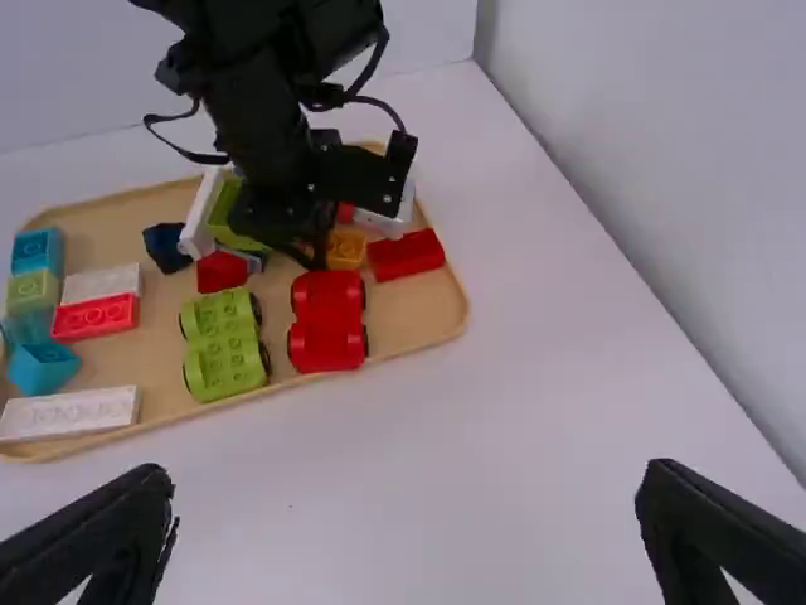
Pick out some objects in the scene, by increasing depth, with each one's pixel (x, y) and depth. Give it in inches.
white toy block: [64, 415], 14.4 in
blue toy block: [34, 369], 14.5 in
green toy car: [234, 363], 14.9 in
red toy block: [315, 347], 15.0 in
red toy car: [329, 334], 15.3 in
green toy car: [217, 315], 15.8 in
red toy block: [339, 298], 16.0 in
red toy block: [90, 319], 16.3 in
green toy block: [35, 290], 16.3 in
red toy block: [221, 270], 16.6 in
wooden tray: [412, 314], 16.9 in
white toy block: [195, 241], 16.9 in
white toy block: [92, 285], 17.0 in
dark blue toy block: [161, 241], 17.1 in
red toy block: [421, 251], 17.4 in
blue toy block: [42, 248], 17.6 in

